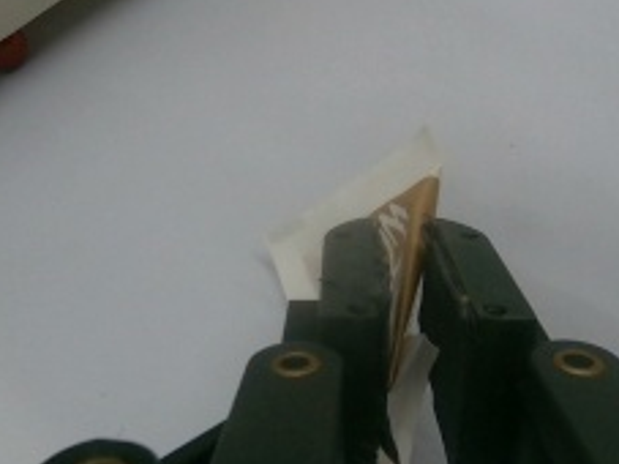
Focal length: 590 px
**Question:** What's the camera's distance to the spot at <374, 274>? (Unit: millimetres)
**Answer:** 86 millimetres

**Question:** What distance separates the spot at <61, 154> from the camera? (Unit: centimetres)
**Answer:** 17.5 centimetres

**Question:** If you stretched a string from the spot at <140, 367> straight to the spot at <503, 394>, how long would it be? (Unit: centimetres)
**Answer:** 8.9 centimetres

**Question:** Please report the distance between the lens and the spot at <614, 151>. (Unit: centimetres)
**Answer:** 16.0 centimetres

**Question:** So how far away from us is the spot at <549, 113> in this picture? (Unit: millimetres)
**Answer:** 170 millimetres

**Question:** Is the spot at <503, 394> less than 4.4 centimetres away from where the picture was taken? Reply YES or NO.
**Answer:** NO

